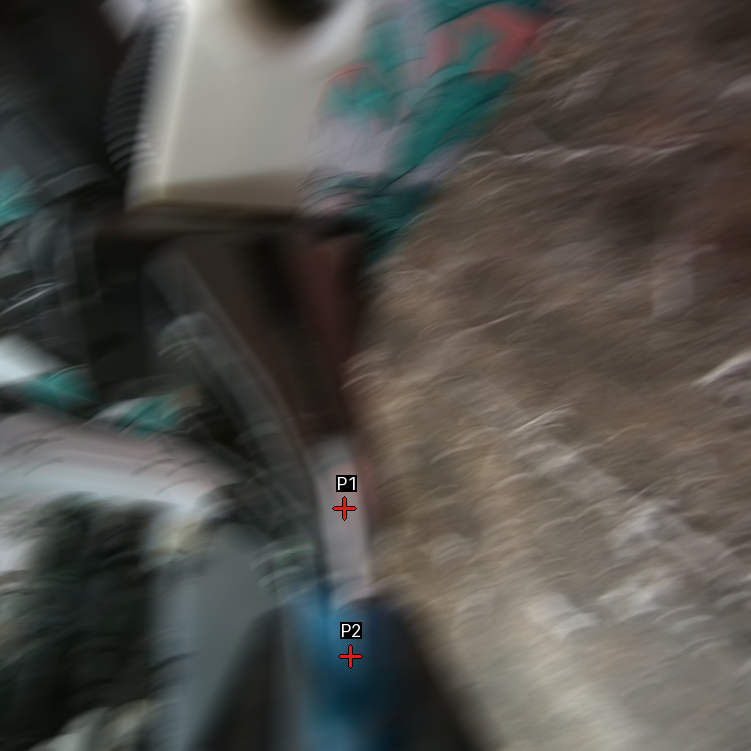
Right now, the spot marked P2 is 2cm from the gripper tips.
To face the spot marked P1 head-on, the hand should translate 0cm to the right and 3cm up.
